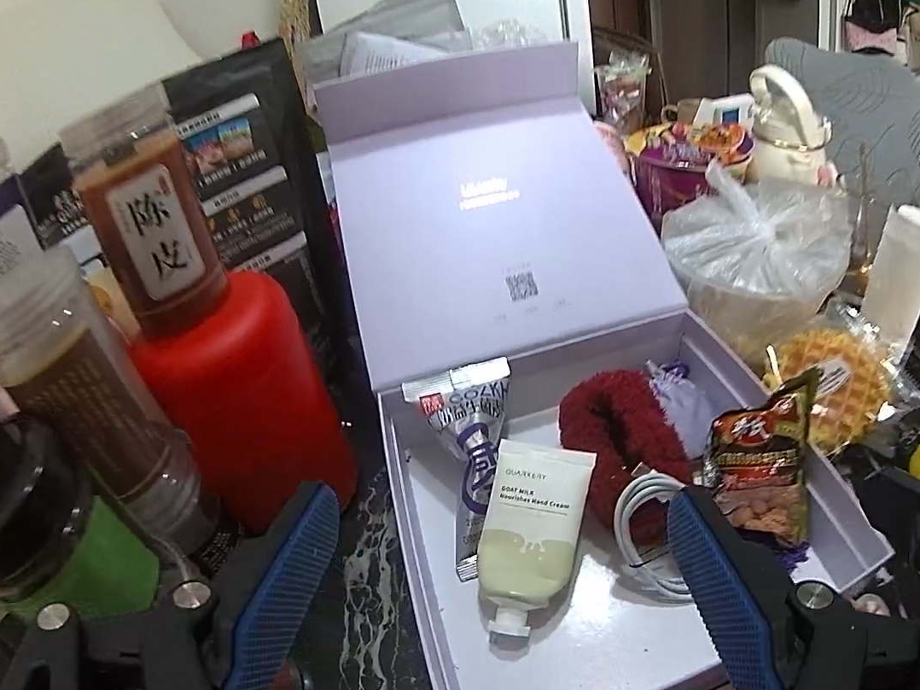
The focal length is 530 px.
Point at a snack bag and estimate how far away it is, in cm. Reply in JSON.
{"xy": [759, 463], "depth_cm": 24.3}
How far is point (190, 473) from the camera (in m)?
0.222
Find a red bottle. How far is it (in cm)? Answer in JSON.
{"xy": [225, 386], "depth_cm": 22.8}
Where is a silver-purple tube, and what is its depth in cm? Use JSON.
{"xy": [471, 443], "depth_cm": 28.5}
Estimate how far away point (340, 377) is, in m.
0.409
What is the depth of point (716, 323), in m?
0.342
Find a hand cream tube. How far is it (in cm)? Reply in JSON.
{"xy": [528, 528], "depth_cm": 25.7}
